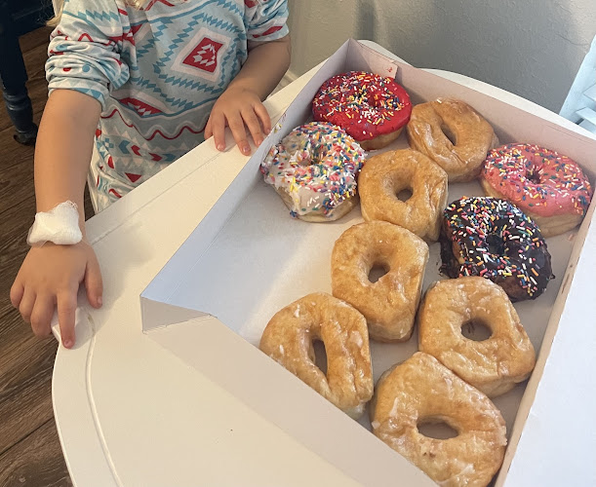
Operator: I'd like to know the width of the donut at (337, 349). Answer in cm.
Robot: 8.5 cm
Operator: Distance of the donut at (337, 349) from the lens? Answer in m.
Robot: 0.643 m
